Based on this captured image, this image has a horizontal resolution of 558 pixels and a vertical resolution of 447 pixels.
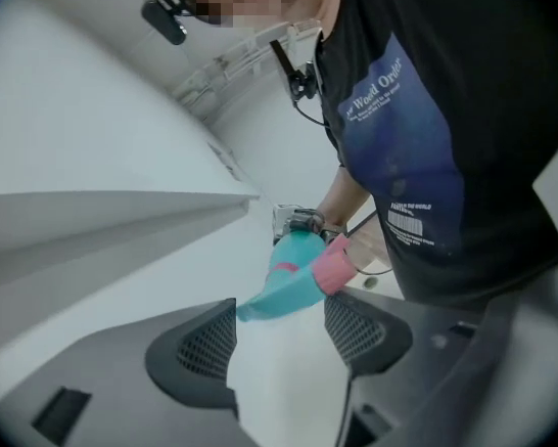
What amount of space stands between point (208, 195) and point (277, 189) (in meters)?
1.63

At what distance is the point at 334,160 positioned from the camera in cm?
218.0

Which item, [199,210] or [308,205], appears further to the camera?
[308,205]

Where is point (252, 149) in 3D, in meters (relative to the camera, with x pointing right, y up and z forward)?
(-0.409, 1.142, 2.223)

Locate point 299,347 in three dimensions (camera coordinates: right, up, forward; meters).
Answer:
(0.074, -0.453, 0.483)

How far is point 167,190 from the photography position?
409 mm

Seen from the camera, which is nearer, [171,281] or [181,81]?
[171,281]

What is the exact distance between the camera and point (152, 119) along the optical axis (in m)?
0.57

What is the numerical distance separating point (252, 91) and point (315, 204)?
217.1 centimetres

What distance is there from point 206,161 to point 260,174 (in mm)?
1310

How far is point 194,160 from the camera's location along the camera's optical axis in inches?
31.39

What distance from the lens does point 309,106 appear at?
82.24 inches

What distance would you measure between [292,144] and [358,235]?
5.639ft

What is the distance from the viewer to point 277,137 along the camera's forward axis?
7.148 feet

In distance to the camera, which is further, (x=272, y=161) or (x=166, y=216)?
(x=272, y=161)

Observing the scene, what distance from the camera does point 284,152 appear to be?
2.21m

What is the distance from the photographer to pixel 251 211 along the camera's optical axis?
1.75 m
